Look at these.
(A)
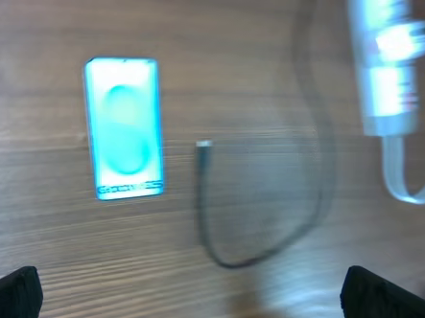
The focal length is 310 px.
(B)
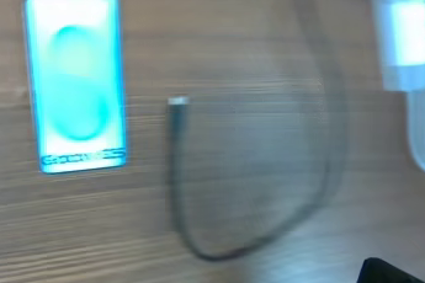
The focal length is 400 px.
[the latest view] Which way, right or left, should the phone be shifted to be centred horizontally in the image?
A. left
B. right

B

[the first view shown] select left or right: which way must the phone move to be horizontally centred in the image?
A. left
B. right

B

